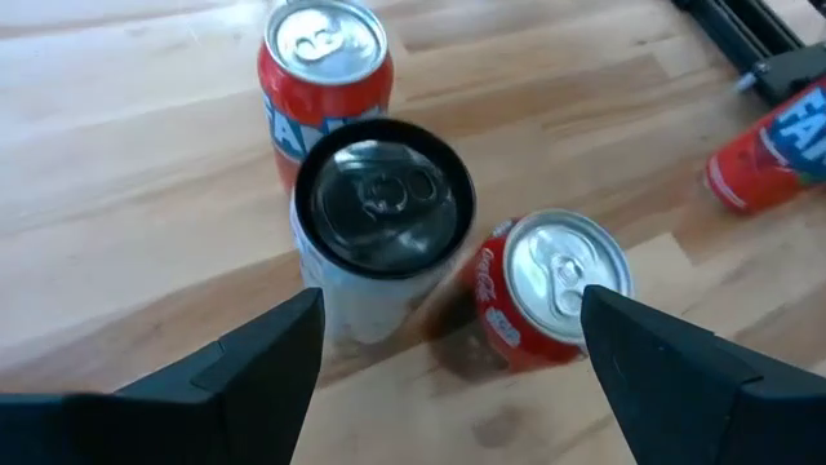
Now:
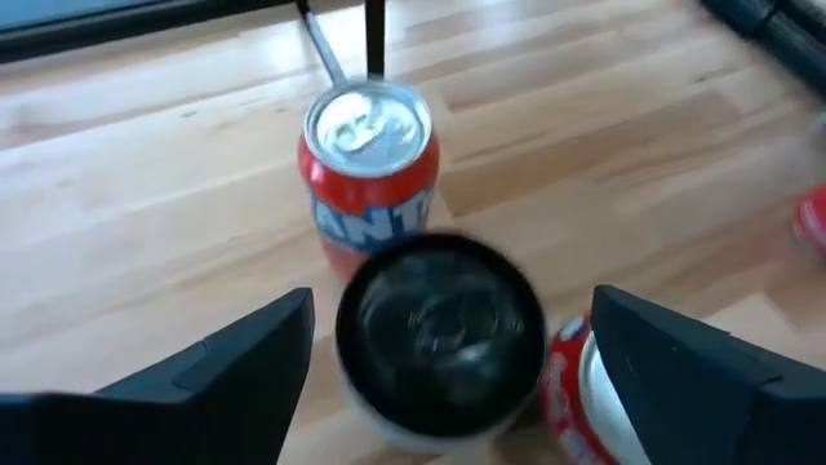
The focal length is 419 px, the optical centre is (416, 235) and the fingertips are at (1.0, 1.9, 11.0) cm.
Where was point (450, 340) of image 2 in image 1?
[394, 206]
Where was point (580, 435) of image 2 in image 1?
[501, 313]
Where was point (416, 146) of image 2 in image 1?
[372, 60]
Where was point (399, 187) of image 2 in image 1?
[354, 98]
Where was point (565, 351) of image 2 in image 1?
[493, 247]
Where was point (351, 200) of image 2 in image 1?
[309, 109]
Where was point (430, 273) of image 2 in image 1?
[379, 153]
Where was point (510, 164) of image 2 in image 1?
[460, 106]
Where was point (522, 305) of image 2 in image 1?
[458, 193]
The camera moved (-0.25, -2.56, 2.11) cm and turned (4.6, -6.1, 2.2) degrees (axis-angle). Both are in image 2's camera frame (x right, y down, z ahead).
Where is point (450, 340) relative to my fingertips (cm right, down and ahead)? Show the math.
Same point in image 1: (394, 206)
Lens distortion: small
Corrected for the turn = (394, 206) rotated by (-4.6, 6.1, -2.2) degrees = (438, 240)
Parallax in y = 240 - 340 = -100 px
Pixels from centre = 240 - 235 = 5 px
Depth = (focal length * move down - pixels from centre * move ahead) / parallax = (419 * (-2.56) - 5 * 2.11) / (-100) = (-1072.64 - 10.55) / (-100) = -1083.19 / (-100) = 10.8 cm
Right of the camera = (x - centre x) * depth / focal length = (450 - 416) * 10.8 / 419 = 0.9 cm
Down from the camera = (y - centre y) * depth / focal length = (340 - 235) * 10.8 / 419 = 2.7 cm
Offset = (right, down, depth) - fingertips = (0.9, 2.7, 10.8) - (1.0, 1.9, 11.0) = (-0.1, 0.8, -0.2) cm
Between the fingers? yes
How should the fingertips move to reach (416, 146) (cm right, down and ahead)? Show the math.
Same point in image 1: (372, 60)
Lens distortion: small
Corrected for the turn = (372, 60) rotated by (-4.6, 6.1, -2.2) degrees = (412, 100)
Parallax in y = 100 - 146 = -46 px
Pixels from centre = 100 - 235 = -135 px
Depth = (focal length * move down - pixels from centre * move ahead) / parallax = (419 * (-2.56) - (-135) * 2.11) / (-46) = (-1072.64 - (-284.85)) / (-46) = -787.79 / (-46) = 17.1 cm
Right of the camera = (x - centre x) * depth / focal length = (416 - 416) * 17.1 / 419 = 0.0 cm
Down from the camera = (y - centre y) * depth / focal length = (146 - 235) * 17.1 / 419 = -3.6 cm
Offset = (right, down, depth) - fingertips = (0.0, -3.6, 17.1) - (1.0, 1.9, 11.0) = (-1.0, -5.5, 6.1) cm
Between the fingers? no
